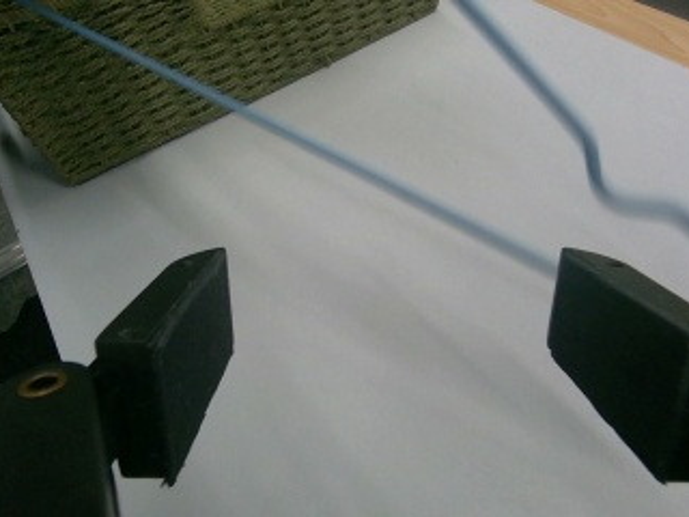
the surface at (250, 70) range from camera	386 millimeters
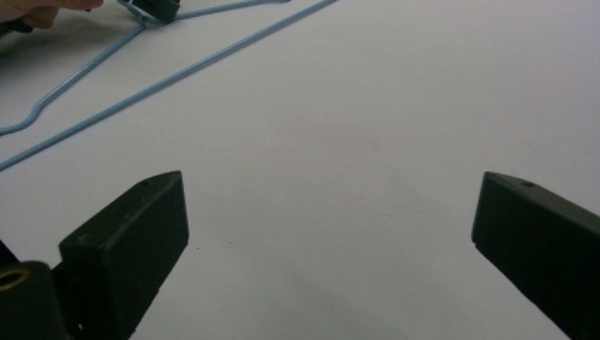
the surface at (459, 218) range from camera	191 millimeters
